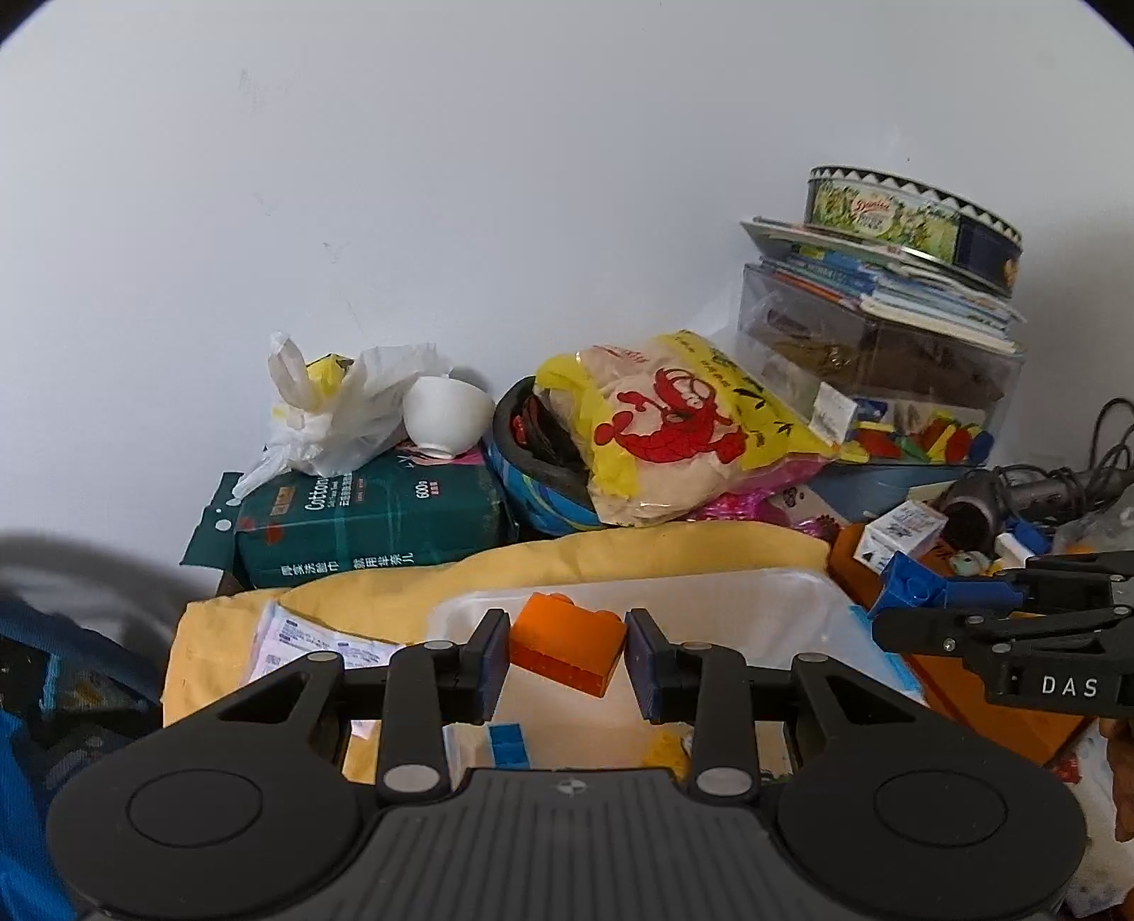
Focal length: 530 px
**Which one's nearer, the green tissue pack located at (369, 516) or the orange brick located at (567, 645)? Reply in plain English.**
The green tissue pack located at (369, 516) and the orange brick located at (567, 645) differ in depth, and the closer of them is the orange brick.

**For a 40 millimetres opening, is the white bowl located at (446, 415) narrow enough?**
no

**Who's farther from the camera here, the round tin located at (914, 219) or the white bowl located at (446, 415)? Reply in plain English.**
Of the round tin located at (914, 219) and the white bowl located at (446, 415), the more distant from the viewpoint is the white bowl.

**Distance between the round tin located at (914, 219) and the yellow snack bag located at (680, 432) please
Reply in plain English.**
Measured point to point, the round tin located at (914, 219) and the yellow snack bag located at (680, 432) are 307 millimetres apart.

**ok so the yellow snack bag located at (680, 432) and the blue brick located at (509, 743), which one is further away from the camera in this shot
Reply in plain English.**
Of the two, the yellow snack bag located at (680, 432) and the blue brick located at (509, 743), the farther is the yellow snack bag.

